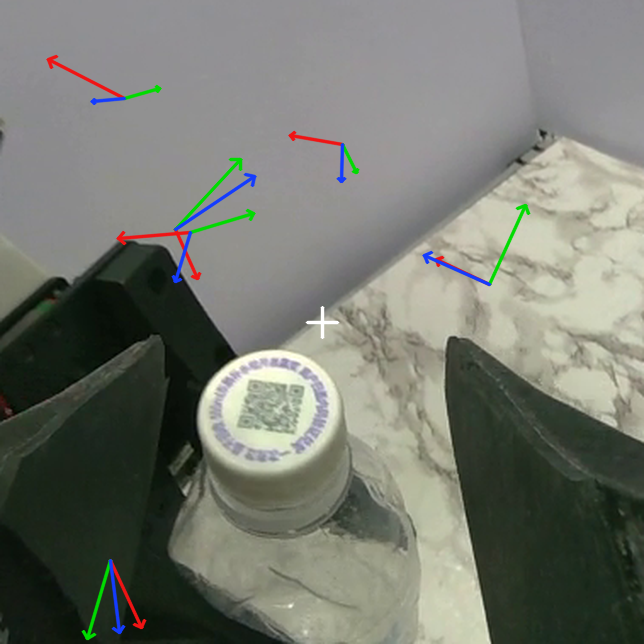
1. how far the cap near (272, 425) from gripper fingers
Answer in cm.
approximately 2.3 centimetres
